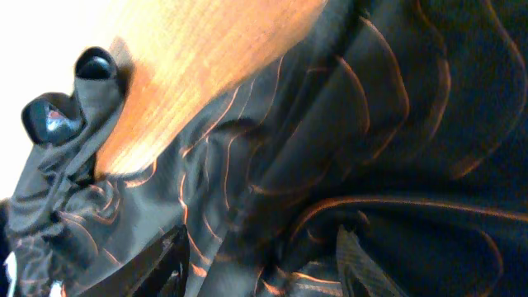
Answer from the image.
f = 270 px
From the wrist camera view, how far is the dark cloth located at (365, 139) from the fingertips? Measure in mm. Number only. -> 53
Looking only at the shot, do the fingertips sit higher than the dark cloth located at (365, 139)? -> no
